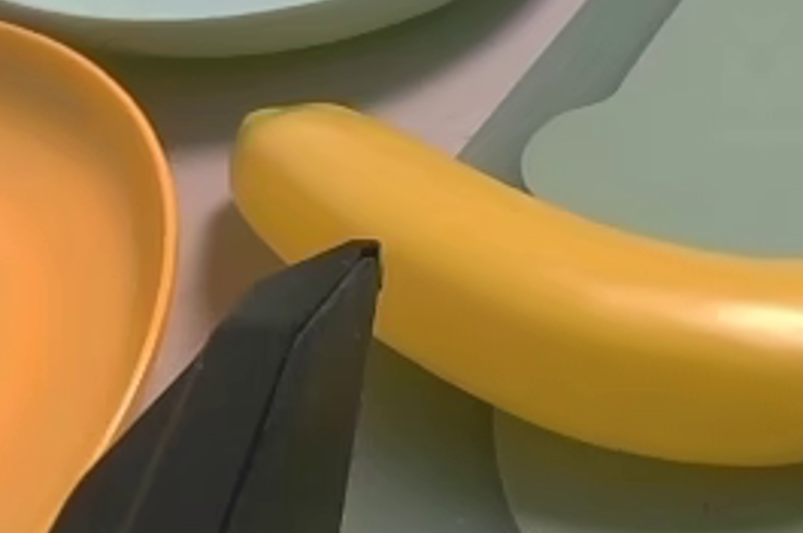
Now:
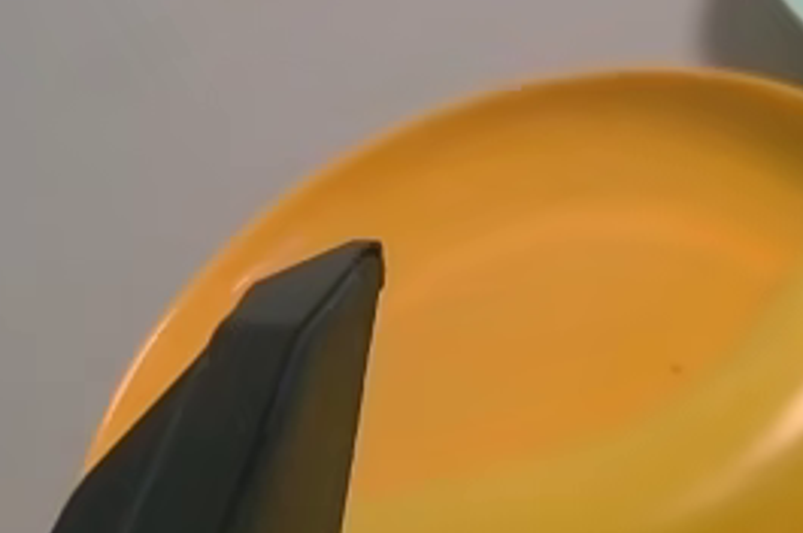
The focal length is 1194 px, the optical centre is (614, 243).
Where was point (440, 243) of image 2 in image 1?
out of view
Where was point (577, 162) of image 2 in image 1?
out of view
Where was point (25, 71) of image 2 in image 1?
out of view
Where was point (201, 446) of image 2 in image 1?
on the gripper
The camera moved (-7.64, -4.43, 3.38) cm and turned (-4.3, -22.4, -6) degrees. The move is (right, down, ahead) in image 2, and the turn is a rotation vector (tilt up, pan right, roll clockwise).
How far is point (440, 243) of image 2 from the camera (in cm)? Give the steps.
Same point in image 1: out of view, so can't triangulate
Depth ≈ 28.8 cm
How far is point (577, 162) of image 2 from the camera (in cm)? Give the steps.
Same point in image 1: out of view, so can't triangulate
Depth ≈ 29.0 cm
